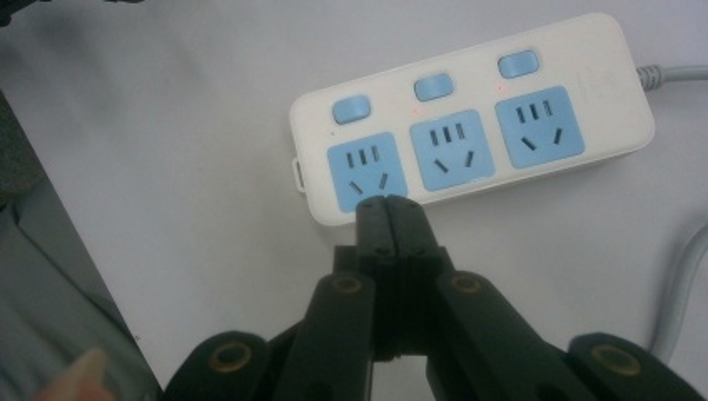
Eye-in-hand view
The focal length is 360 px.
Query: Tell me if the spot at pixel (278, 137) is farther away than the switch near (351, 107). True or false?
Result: True
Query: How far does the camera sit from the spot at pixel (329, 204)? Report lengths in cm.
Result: Roughly 18.0cm
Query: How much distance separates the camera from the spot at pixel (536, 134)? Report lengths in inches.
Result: Roughly 6.7in
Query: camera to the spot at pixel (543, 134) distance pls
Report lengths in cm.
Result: Roughly 17.0cm
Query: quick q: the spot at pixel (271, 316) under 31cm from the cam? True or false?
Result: True
